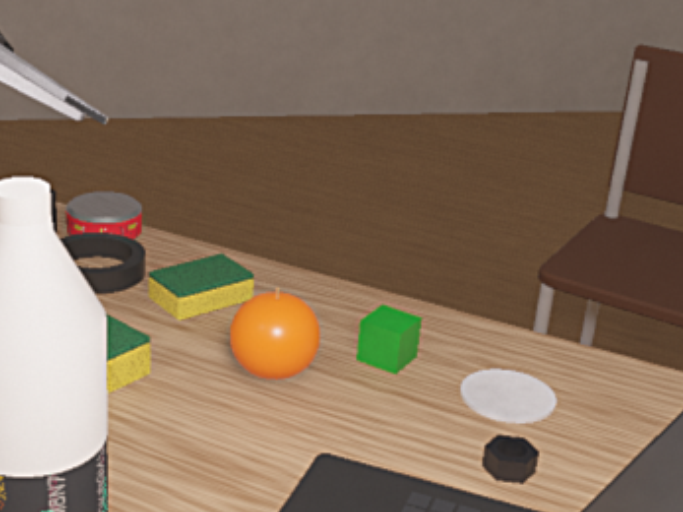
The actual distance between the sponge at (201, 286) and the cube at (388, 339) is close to 20.2 centimeters.
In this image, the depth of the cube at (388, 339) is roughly 108.1 centimeters.
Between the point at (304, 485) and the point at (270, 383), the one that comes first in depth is the point at (304, 485).
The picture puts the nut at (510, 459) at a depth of 94.2 centimeters.
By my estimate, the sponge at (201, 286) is 115.5 centimeters from the camera.
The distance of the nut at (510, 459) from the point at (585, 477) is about 7.0 centimeters.
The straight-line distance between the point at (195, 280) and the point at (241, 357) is 15.4 centimeters.
